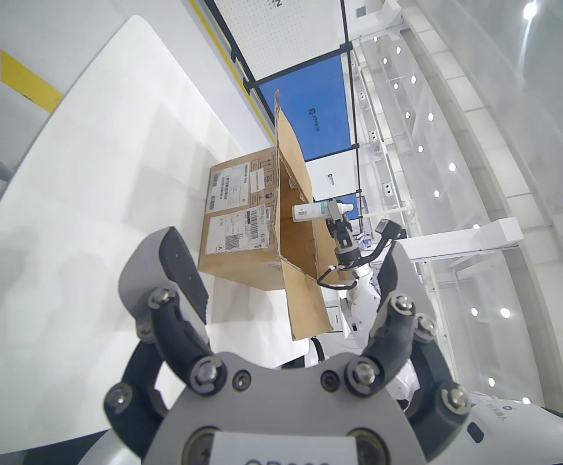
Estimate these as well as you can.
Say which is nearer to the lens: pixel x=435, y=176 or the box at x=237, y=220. The box at x=237, y=220
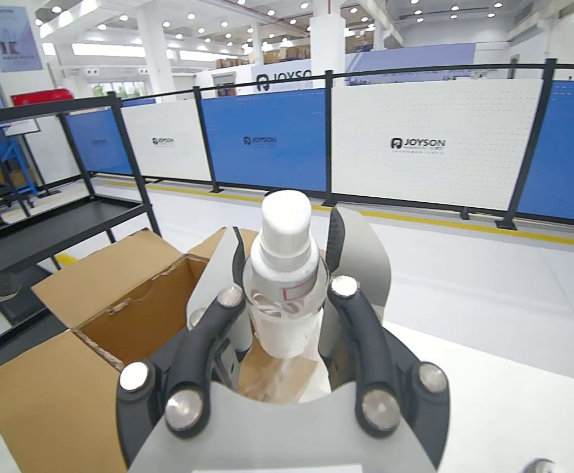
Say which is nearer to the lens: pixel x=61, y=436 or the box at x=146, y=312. Pixel x=61, y=436
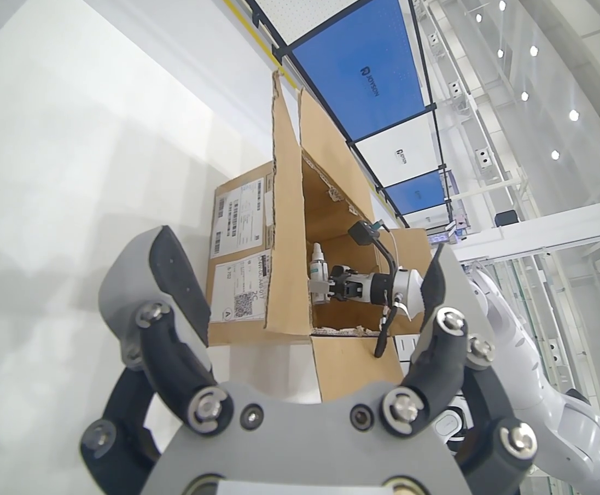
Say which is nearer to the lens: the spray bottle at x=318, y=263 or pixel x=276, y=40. The spray bottle at x=318, y=263
